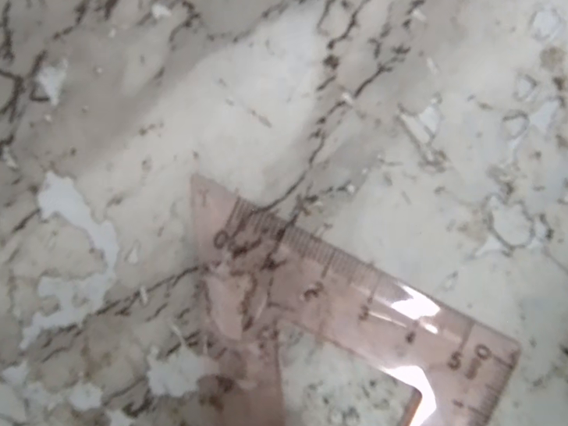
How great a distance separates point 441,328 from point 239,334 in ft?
0.13

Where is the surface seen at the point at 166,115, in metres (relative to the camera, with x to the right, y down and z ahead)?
(-0.021, -0.016, 0.091)

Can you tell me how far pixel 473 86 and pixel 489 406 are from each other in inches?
2.27

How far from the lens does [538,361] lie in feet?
0.36

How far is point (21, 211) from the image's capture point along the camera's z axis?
8.9 centimetres

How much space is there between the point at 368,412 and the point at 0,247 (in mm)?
73

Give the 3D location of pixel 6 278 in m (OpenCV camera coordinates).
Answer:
(-0.049, 0.011, 0.090)

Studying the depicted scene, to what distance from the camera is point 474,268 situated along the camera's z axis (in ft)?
0.34

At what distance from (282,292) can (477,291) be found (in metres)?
0.04

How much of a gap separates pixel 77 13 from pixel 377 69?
0.178 ft

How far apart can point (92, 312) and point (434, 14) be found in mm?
81

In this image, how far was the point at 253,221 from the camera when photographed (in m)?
0.10

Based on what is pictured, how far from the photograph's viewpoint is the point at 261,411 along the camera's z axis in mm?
100

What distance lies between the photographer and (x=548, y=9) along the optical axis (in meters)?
0.10

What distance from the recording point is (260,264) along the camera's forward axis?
9.7cm

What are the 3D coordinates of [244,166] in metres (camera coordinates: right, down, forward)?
(-0.007, -0.008, 0.095)

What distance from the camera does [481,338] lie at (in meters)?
0.11

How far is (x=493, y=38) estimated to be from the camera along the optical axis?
0.10 meters
